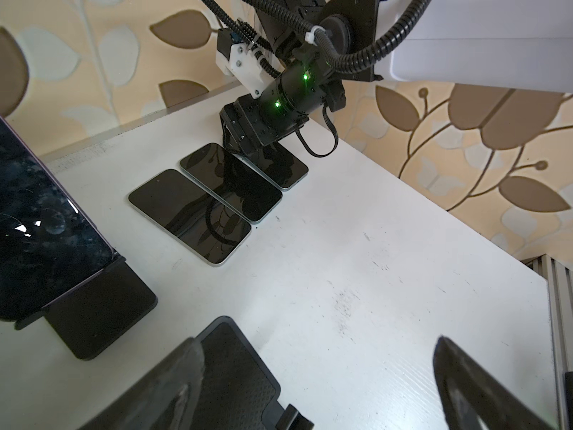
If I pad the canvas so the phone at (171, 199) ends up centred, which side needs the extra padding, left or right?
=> Left.
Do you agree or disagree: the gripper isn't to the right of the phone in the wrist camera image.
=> Disagree.
